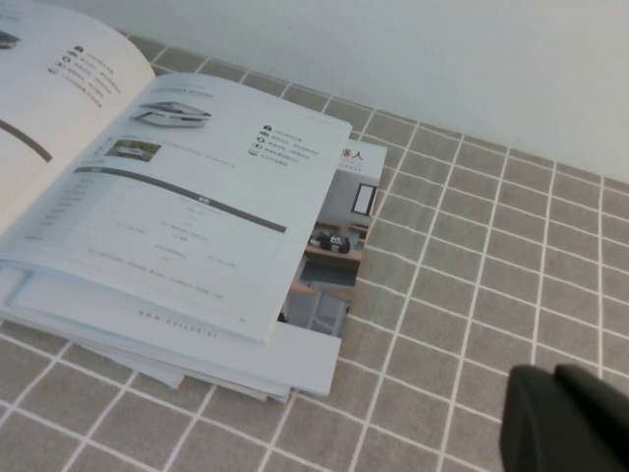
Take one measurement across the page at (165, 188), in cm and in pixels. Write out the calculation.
True size ≈ 19.7 cm
Edges: (81, 160), (308, 236)
Size in the image = sqrt((308 - 81)^2 + (236 - 160)^2) = 239 px
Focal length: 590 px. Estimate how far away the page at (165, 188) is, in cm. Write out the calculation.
Depth = focal length * true size / size in the image = 590 * 19.7 / 239 = 48.6 cm
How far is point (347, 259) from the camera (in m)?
0.464
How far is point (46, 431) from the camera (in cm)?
34.1
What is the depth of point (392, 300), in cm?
45.4
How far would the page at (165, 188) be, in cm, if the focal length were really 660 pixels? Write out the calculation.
Depth = focal length * true size / size in the image = 660 * 19.7 / 239 = 54.4 cm
